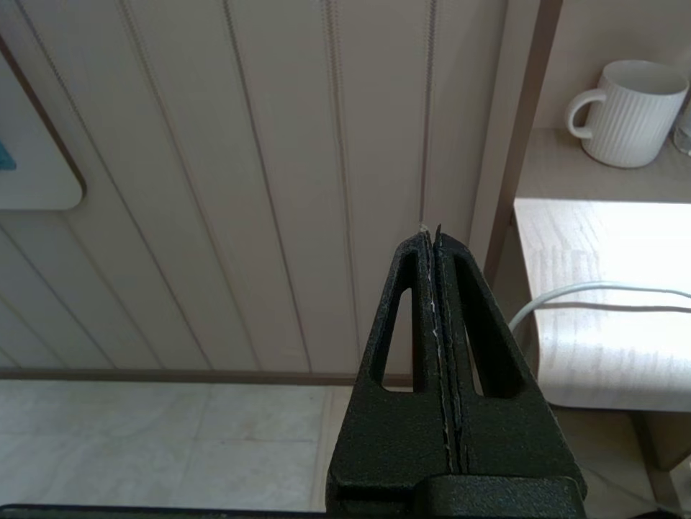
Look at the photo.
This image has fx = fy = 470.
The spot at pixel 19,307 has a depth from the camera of 99.1 cm.
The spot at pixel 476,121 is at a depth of 60.7 cm.
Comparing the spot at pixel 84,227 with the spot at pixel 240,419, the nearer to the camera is the spot at pixel 84,227.
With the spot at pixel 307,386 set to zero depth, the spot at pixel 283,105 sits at -48.5 cm.
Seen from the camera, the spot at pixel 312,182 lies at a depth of 70.9 cm.
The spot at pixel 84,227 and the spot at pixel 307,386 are 57.5 cm apart.
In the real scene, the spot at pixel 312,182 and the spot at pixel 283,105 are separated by 12.6 cm, point to point.
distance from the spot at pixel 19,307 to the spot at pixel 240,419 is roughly 49.8 cm
